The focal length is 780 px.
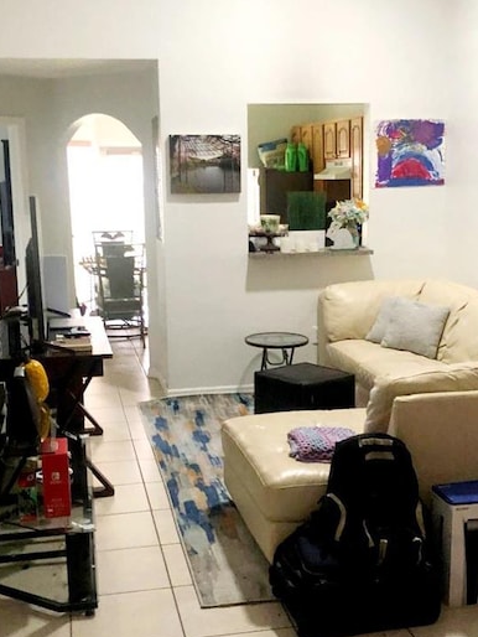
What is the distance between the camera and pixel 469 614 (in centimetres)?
275

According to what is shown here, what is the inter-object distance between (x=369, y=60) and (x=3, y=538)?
402 centimetres

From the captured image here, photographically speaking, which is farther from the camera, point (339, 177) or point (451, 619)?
point (339, 177)

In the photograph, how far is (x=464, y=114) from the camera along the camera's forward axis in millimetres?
5400

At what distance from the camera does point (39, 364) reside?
10.3 feet

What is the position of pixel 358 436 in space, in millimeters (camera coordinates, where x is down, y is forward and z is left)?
(408, 2706, -412)

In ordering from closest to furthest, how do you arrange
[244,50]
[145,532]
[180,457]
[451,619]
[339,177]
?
[451,619]
[145,532]
[180,457]
[244,50]
[339,177]

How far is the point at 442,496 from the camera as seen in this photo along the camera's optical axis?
2.77 metres

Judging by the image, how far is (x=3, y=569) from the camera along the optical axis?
3169mm

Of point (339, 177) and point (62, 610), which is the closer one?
point (62, 610)

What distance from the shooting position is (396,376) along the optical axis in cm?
293

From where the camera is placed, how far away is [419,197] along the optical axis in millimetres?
5726

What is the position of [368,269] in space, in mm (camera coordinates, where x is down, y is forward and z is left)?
(-359, 5782, -950)

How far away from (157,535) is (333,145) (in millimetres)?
4064

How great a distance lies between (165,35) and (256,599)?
12.3 feet

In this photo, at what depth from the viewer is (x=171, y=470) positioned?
4177 mm

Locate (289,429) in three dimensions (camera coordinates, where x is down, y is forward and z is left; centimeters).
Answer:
(48, 341, -22)

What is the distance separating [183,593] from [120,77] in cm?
512

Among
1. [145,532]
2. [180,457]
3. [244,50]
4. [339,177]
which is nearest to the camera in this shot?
[145,532]

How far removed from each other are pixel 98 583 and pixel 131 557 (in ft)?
0.77

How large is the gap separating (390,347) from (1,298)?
3.52 meters

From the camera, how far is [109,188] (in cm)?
1125

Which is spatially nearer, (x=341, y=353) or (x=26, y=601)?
(x=26, y=601)
